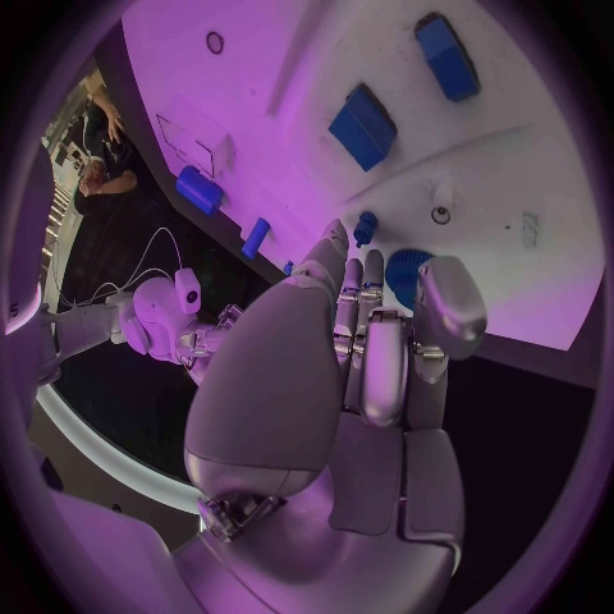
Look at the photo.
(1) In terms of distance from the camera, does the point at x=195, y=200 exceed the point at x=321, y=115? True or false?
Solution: True.
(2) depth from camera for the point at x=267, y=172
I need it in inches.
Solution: Looks like 4.9 in.
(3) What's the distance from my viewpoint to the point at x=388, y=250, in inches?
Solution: About 5.2 in.
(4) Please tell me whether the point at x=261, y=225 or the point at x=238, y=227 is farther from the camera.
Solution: The point at x=238, y=227 is deeper.
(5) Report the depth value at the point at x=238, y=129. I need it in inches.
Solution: Approximately 3.8 in.
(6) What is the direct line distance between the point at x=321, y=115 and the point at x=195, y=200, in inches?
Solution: Around 7.5 in, point to point.
